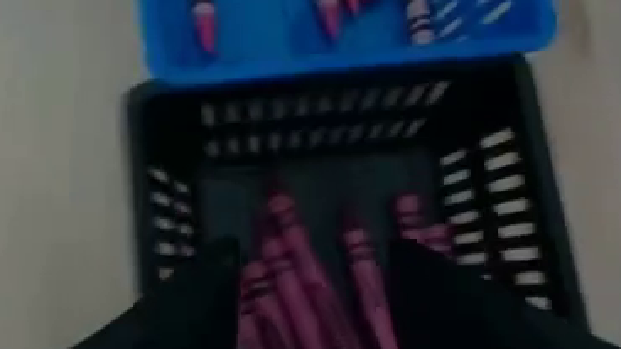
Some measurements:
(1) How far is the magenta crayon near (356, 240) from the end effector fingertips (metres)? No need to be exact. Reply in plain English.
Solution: The magenta crayon near (356, 240) is located 0.08 m from the end effector's fingertips.
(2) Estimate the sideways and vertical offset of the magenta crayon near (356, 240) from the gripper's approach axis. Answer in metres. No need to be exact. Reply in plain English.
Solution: The alignment correction needed for the magenta crayon near (356, 240) in the gripper frame is 0.02 m to the right and 0.03 m down.
